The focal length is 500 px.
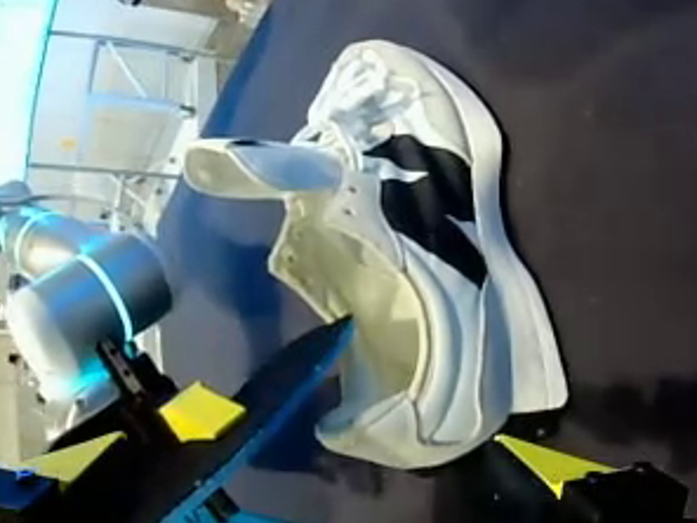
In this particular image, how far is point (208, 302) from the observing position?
75.4cm

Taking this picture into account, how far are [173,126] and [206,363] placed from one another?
3325 millimetres

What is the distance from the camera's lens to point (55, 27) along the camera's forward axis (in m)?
2.86

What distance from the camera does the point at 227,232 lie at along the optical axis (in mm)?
698

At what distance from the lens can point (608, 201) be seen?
0.738 feet

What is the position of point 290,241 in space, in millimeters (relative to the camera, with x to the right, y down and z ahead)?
(-31, -11, 269)

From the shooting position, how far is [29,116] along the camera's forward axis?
5.705 feet

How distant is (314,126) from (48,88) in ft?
12.15

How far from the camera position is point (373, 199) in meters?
0.24

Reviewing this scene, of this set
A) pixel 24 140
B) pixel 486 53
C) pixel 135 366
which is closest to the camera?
pixel 135 366

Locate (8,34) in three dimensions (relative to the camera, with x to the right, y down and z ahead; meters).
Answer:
(-1.495, -1.020, 1.665)

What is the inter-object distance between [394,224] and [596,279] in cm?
10.7

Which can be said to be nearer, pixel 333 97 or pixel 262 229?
pixel 333 97

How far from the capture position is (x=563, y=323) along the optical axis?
0.804ft

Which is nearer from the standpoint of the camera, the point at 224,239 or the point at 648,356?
the point at 648,356

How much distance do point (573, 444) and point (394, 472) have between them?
0.16m

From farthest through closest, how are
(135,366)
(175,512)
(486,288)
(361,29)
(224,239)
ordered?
(224,239), (361,29), (135,366), (486,288), (175,512)

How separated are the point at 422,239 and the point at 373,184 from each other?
3.8cm

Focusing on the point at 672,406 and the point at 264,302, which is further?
the point at 264,302

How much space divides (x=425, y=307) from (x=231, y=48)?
3.27 metres

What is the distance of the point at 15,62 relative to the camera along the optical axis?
1695 millimetres

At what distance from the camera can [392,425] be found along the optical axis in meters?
0.20

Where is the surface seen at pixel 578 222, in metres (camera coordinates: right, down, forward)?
(0.120, -0.020, 0.240)
